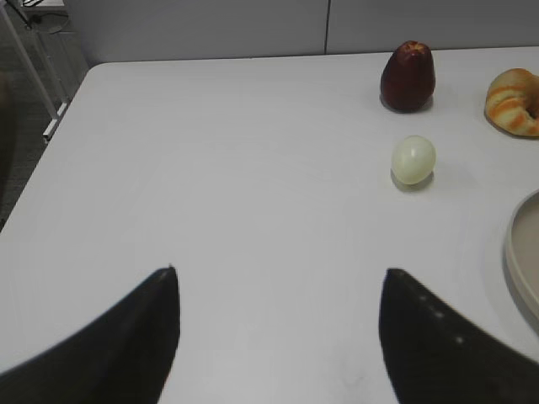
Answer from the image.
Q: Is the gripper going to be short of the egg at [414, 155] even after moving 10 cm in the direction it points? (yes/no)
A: Yes.
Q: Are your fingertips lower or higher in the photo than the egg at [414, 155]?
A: The fingertips are lower in the photo.
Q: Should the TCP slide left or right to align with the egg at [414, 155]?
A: Looks like right.
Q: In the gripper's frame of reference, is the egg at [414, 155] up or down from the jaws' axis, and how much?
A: Go 5.1 cm down.
